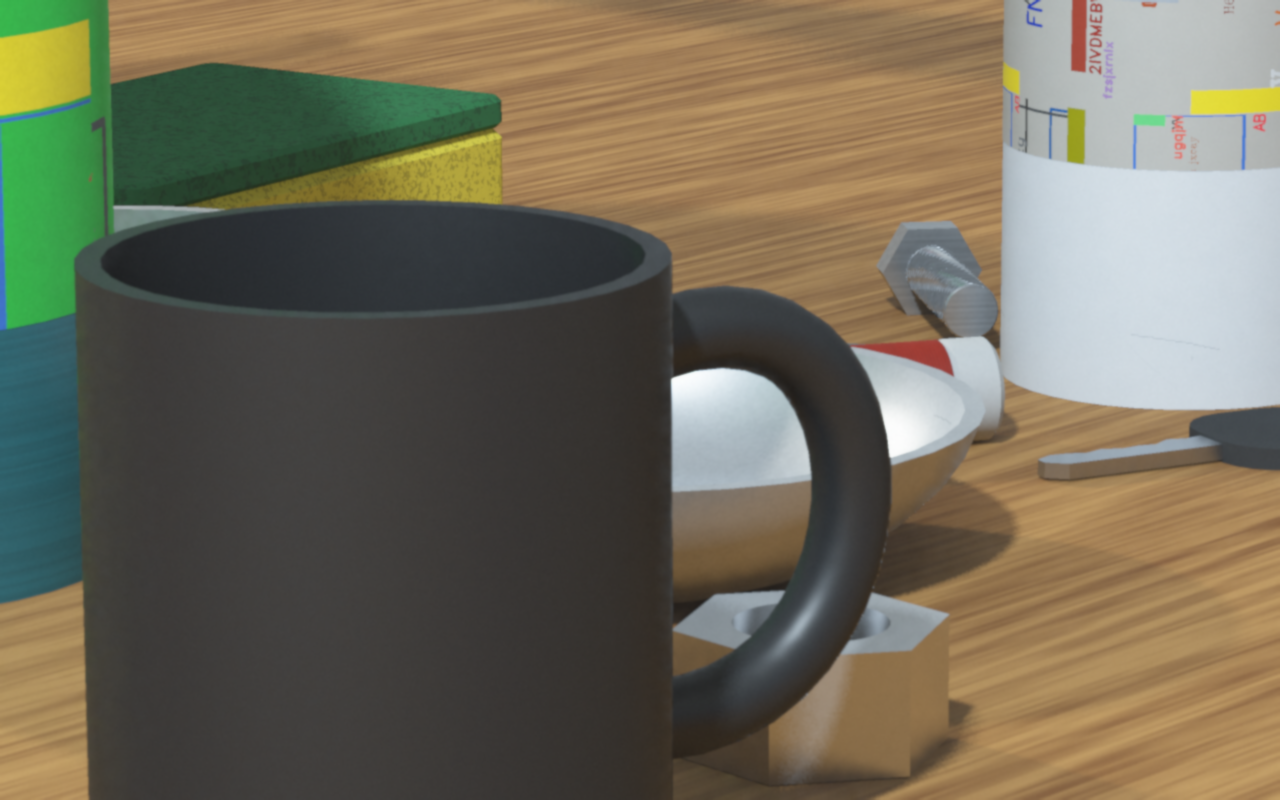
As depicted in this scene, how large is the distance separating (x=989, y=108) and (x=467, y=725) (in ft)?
1.96

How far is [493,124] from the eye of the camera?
1032 millimetres

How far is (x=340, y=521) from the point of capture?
23.52 inches

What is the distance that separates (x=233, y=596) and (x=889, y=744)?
0.410 feet

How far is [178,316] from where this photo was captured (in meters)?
0.60

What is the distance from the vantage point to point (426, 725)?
60.3 centimetres

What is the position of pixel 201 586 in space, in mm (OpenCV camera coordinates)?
(-48, 21, 604)

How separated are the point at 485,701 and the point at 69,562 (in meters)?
0.20

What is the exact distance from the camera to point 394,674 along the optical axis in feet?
1.97

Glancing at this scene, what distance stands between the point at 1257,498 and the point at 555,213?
22.4 cm

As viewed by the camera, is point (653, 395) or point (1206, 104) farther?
point (1206, 104)

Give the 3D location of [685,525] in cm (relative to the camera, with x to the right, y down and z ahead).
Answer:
(0.6, 1.7, 75.4)

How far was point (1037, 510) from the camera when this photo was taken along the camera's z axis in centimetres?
83.8

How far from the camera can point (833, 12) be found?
4.323 ft

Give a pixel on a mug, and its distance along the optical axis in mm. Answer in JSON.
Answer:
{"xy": [428, 505], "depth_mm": 598}

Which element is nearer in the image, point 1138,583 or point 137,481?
point 137,481

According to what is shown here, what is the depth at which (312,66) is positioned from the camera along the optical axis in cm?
124.3

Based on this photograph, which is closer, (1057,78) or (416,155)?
(1057,78)
